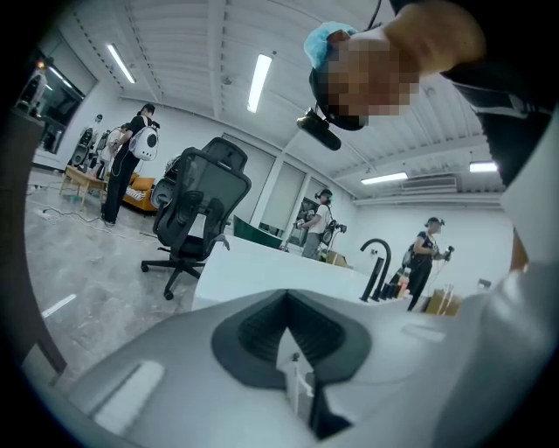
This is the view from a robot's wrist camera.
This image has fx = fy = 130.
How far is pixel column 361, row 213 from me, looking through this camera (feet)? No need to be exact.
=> ~14 feet
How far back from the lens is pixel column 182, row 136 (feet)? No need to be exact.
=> ~8 feet
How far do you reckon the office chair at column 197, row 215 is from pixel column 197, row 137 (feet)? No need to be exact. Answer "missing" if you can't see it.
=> ~10 feet
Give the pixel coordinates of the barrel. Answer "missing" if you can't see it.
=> missing
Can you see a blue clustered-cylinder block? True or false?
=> False
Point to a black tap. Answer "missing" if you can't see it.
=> column 376, row 263
